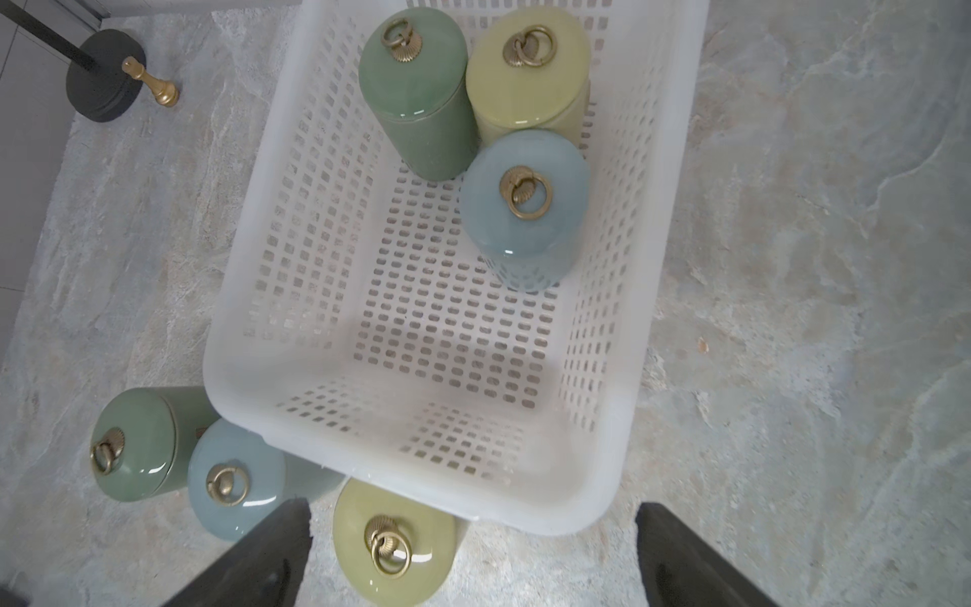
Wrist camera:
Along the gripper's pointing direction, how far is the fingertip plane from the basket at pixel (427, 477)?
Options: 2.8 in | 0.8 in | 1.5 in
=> 2.8 in
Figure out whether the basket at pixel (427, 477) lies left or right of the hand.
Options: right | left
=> left
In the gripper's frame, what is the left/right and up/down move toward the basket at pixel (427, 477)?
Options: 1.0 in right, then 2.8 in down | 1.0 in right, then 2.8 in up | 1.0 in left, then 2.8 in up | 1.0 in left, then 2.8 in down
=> 1.0 in left, then 2.8 in down
